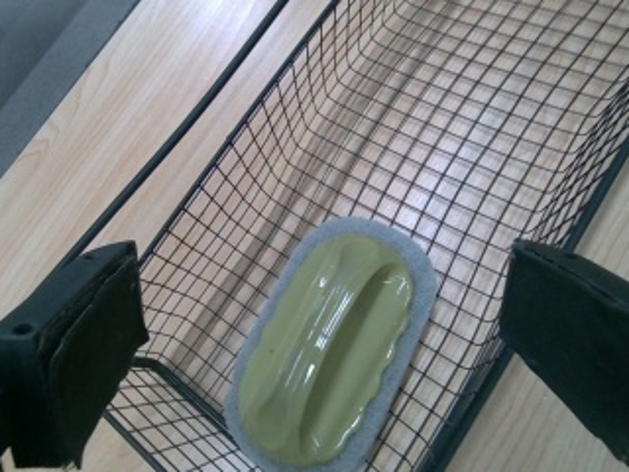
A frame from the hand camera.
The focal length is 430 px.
range delta the surface at column 415, row 217 minus the surface at column 472, row 453:
0.04m.
Euclidean the surface at column 207, row 158–the surface at column 356, row 384:
0.18m.
distance from camera to the surface at column 567, row 118:
0.25m.
nearer the camera, the surface at column 274, row 207 or the surface at column 356, row 384:
The surface at column 356, row 384.
the surface at column 274, row 207 to the surface at column 567, row 118 straight line:
0.17m.
the surface at column 472, row 453 to the surface at column 447, row 150 straight line:
0.16m.
the surface at column 447, row 150 z-depth:
0.26m.
